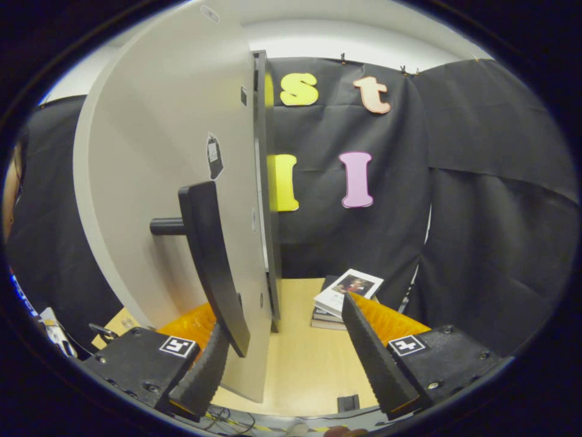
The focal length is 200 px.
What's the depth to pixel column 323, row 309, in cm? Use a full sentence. Measured from the camera, pixel column 323, row 309 is 48.0 centimetres away.
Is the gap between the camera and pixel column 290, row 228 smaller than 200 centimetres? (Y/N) Y
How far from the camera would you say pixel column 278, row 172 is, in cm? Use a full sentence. Relative to the camera, pixel column 278, row 172 sits at a depth of 78.2 centimetres.
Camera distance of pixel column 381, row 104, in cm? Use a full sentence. Pixel column 381, row 104 has a depth from the camera of 69.1 centimetres.
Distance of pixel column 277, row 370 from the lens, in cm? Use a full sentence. The camera is separated from pixel column 277, row 370 by 32.0 centimetres.
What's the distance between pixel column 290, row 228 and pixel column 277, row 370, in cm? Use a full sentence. A string stretched from pixel column 290, row 228 to pixel column 277, row 370 would measure 62.5 centimetres.
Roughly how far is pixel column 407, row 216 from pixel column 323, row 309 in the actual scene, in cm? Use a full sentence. Pixel column 323, row 309 lies at a distance from pixel column 407, row 216 of about 63.7 centimetres.
